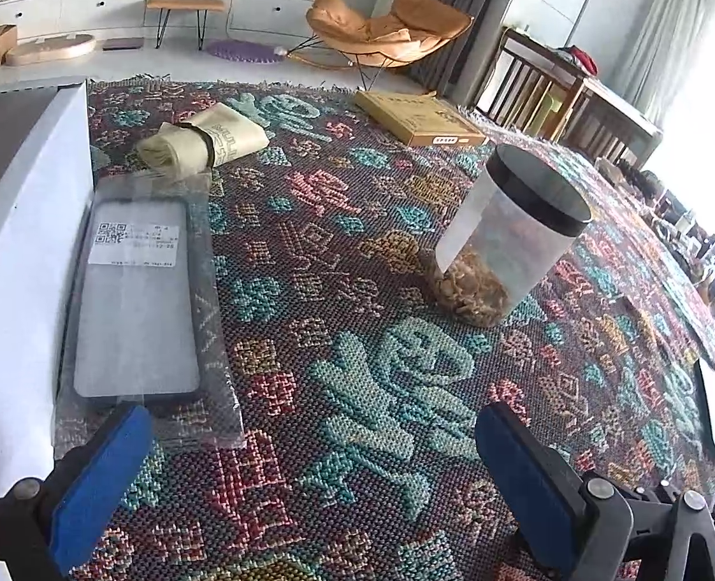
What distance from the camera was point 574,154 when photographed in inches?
34.02

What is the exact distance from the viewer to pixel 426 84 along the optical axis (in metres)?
2.582

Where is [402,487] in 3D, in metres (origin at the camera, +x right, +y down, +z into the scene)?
(0.028, 0.110, 0.201)

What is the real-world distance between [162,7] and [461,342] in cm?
252.1

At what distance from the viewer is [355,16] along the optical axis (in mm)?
1855

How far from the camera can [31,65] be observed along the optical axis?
1.402m

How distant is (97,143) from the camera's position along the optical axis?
306 mm

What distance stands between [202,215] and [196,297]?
0.082 meters

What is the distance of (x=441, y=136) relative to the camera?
20.60 inches

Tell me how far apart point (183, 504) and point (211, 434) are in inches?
1.63

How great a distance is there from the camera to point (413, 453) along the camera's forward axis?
21.8cm

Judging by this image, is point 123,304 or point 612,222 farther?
point 612,222

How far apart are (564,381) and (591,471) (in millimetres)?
84

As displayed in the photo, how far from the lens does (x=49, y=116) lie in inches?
5.74

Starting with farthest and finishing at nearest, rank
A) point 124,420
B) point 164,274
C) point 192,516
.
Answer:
1. point 164,274
2. point 192,516
3. point 124,420

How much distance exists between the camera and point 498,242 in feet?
0.849

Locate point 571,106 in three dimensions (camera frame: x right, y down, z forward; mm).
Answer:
(1288, -1067, 1880)

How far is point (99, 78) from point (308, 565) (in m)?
2.191

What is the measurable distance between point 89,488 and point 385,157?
450mm

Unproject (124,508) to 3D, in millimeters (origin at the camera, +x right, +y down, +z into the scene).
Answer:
(-108, 106, 142)

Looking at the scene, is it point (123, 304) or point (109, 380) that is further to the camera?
point (123, 304)

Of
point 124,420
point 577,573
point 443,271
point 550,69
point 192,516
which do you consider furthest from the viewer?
point 550,69

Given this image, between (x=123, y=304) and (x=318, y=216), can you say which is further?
(x=318, y=216)
